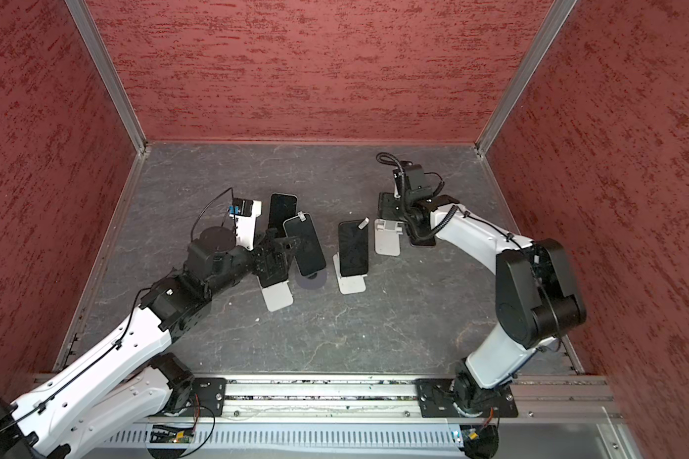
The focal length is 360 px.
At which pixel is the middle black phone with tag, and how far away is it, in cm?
(354, 235), 85.5 cm
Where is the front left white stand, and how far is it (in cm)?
(277, 296), 88.8 cm
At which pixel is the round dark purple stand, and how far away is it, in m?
(314, 281), 0.924 m
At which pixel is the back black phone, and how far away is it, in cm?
(281, 206), 94.4 cm
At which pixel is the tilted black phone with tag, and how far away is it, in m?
(301, 229), 0.859 m
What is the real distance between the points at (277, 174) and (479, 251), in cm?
69.5
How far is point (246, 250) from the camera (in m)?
0.647
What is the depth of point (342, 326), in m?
0.854
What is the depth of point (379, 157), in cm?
78.4
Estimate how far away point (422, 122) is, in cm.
119.5
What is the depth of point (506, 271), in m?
0.484
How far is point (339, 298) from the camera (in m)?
0.900
